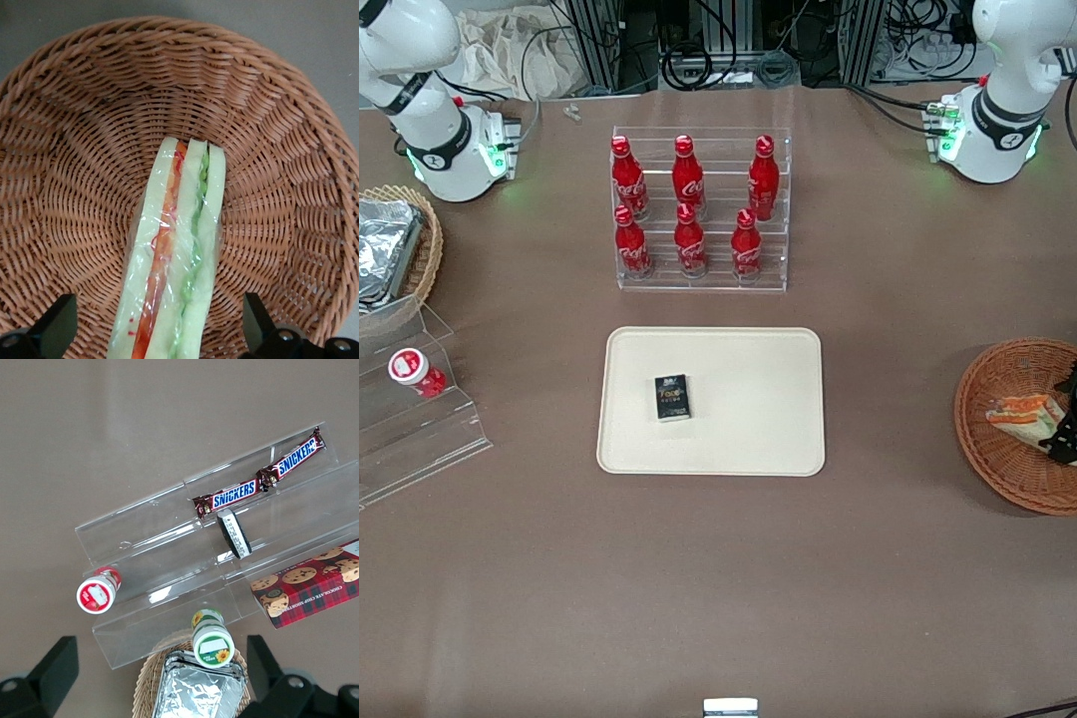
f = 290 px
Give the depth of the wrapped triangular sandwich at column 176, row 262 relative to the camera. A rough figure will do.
around 19 centimeters
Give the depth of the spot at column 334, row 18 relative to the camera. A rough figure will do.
around 22 centimeters
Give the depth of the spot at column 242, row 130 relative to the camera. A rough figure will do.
around 23 centimeters
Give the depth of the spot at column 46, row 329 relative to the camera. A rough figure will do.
around 11 centimeters
